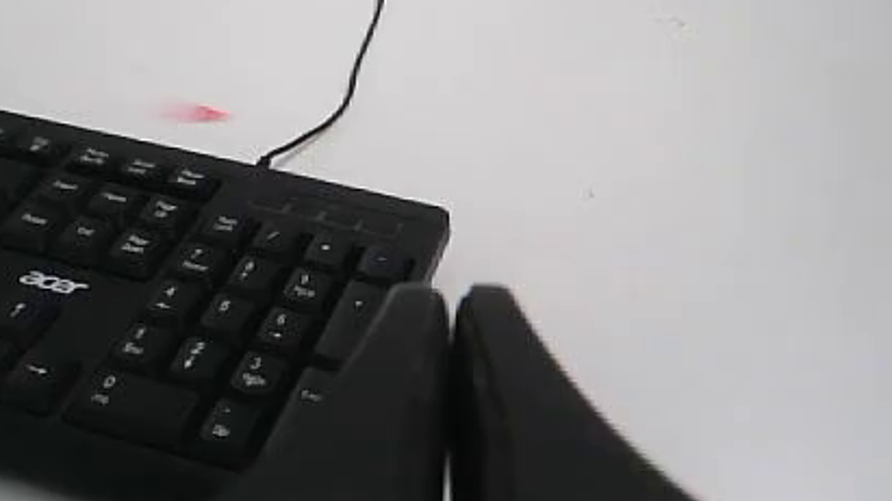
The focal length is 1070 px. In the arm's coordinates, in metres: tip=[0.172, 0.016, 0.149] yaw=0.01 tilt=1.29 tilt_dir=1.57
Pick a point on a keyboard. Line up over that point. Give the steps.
Keyboard: pixel (29, 272)
Spot straight below the gripper: below the picture
Gap right in the picture ≈ -0.124 m
Gap up in the picture ≈ 0.172 m
Picture right, in the arm's axes = (cos(yaw), sin(yaw)) = (cos(0.01), sin(0.01)) = (1.000, 0.010)
Picture up, in the arm's axes = (-sin(yaw), cos(yaw)) = (-0.010, 1.000)
Move = gap right · picture right + gap up · picture up = -0.124 · (1.000, 0.010) + 0.172 · (-0.010, 1.000) = (-0.126, 0.171) m
New position = tip + move = (0.172, 0.016) + (-0.126, 0.171) = (0.046, 0.187) m
Length of the move = √((-0.126)² + 0.171²) = 0.212 m
Lined up before the move (within 0.02 m)? 0.212 ≥ 0.02, so no
